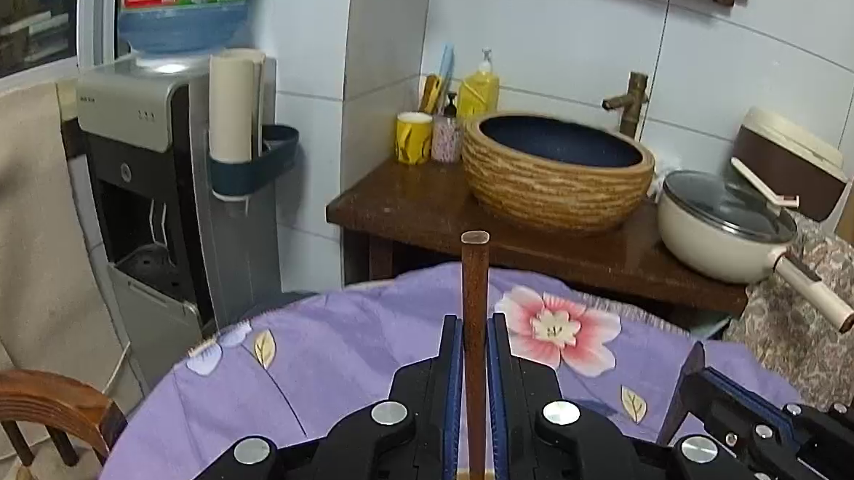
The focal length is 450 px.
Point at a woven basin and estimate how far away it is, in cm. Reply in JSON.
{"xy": [540, 171], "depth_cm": 71.7}
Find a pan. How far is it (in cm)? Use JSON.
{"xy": [725, 230], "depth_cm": 65.0}
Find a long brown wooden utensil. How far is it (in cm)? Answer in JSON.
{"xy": [475, 243], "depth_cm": 12.0}
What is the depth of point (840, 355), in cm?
65.8
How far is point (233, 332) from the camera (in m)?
0.453
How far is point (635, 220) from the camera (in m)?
0.910
